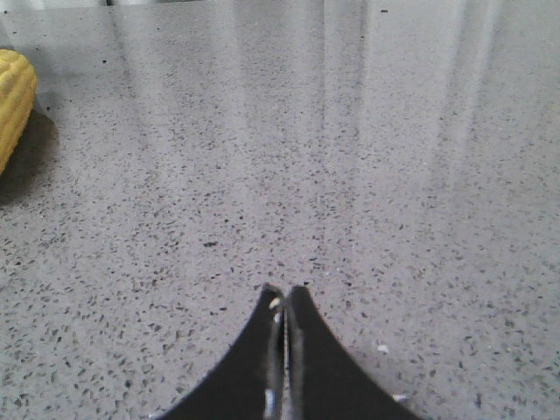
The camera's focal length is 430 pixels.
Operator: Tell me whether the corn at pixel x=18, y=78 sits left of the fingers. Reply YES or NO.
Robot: YES
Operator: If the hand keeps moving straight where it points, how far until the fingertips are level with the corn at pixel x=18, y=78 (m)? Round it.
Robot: 0.19 meters
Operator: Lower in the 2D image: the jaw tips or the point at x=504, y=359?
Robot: the point at x=504, y=359
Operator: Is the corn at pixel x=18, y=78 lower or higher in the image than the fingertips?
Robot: higher
